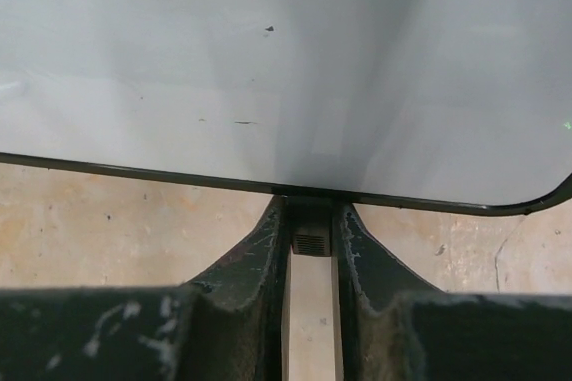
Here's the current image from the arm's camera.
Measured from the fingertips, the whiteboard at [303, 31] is 7 cm away.
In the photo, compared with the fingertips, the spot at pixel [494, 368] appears lower.
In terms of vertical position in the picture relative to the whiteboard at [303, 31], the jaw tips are further down.
